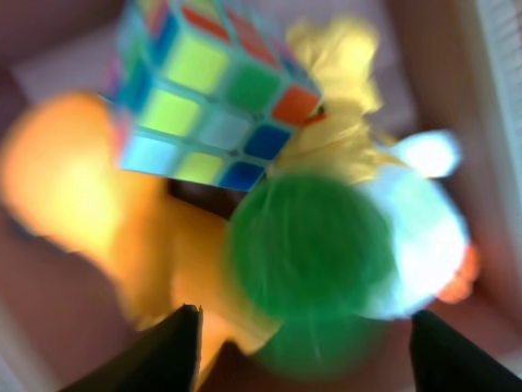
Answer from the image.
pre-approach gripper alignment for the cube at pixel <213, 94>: 0.03 m to the left, 0.05 m up
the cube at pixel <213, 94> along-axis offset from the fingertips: 0.05 m
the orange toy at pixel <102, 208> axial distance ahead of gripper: 0.05 m
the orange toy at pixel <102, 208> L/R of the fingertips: left
